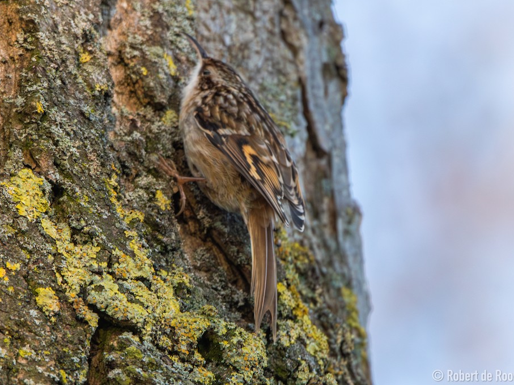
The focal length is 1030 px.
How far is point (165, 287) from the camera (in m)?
0.32
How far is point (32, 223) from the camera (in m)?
0.31
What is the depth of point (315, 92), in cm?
44.6
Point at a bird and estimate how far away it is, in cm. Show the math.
Pixel: (238, 166)
Endpoints: (194, 38), (274, 337)
Size in the image = sqrt((274 - 194)^2 + (337 - 38)^2) = 310 px
Physical size ≈ 12.2 cm
Distance from the camera = focal length * physical size / size in the image = 1030 * 12.2 / 310 = 40.5 cm
